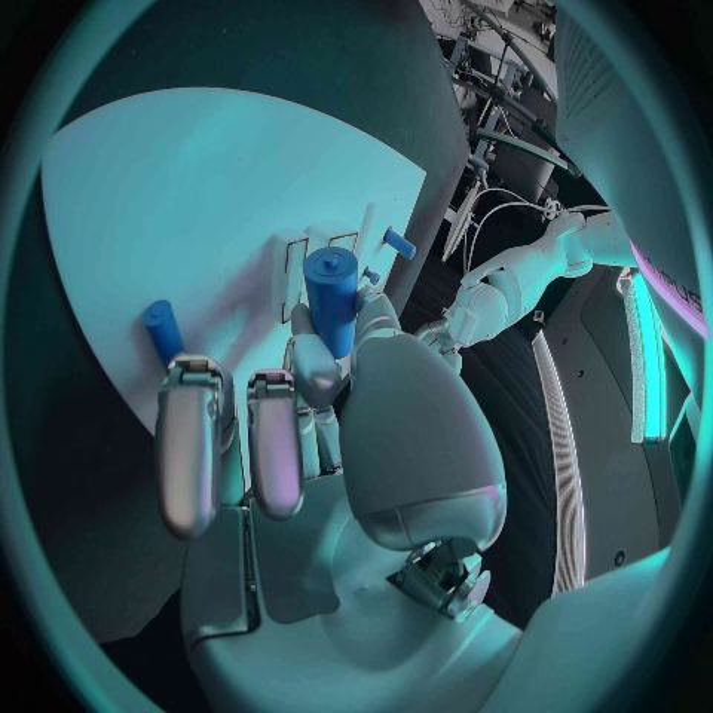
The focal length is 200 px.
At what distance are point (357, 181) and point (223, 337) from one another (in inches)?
5.83

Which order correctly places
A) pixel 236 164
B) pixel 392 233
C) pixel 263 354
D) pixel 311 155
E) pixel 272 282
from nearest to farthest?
pixel 236 164 → pixel 311 155 → pixel 272 282 → pixel 263 354 → pixel 392 233

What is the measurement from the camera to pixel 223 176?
0.07m

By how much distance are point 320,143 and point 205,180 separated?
0.246 ft

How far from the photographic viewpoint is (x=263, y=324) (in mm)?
149

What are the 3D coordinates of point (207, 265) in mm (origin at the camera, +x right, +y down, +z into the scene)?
(-76, -38, 85)

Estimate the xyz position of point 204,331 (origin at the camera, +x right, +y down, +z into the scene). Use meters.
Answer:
(-0.089, -0.012, 0.102)

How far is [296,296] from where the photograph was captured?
0.15m

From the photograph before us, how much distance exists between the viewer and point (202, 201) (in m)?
0.07

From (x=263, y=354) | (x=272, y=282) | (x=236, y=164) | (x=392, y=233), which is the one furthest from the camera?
(x=392, y=233)

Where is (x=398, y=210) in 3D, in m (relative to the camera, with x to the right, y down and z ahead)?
(0.066, -0.163, 0.245)

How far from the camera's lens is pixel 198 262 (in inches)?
3.13

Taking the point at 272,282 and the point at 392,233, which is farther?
the point at 392,233

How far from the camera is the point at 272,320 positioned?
156 millimetres

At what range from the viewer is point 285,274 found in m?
0.13

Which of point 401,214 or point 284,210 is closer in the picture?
point 284,210

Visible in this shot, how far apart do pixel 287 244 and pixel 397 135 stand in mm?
159

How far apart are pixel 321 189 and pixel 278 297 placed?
0.234 ft

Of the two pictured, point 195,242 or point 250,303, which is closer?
point 195,242

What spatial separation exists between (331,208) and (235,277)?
0.09 metres

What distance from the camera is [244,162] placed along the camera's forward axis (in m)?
0.07

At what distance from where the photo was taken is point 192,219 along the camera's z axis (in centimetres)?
6.6

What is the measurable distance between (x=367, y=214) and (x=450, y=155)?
12.68 inches
